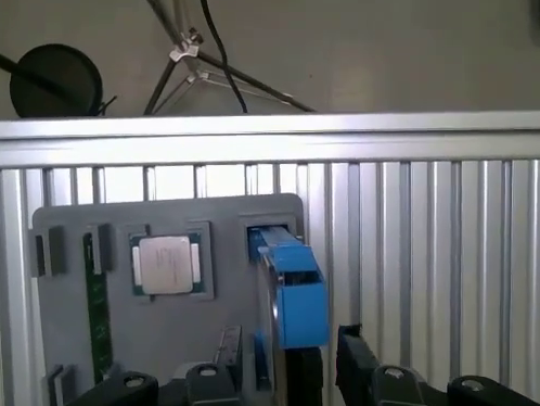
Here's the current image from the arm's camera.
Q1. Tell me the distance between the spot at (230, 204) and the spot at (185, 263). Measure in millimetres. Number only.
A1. 54

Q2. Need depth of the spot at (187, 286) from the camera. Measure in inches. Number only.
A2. 12.2

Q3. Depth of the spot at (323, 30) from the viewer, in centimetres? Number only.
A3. 113.7

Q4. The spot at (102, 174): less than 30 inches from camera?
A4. yes

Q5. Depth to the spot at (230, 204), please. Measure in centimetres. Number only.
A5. 32.2

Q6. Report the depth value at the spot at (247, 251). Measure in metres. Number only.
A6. 0.319

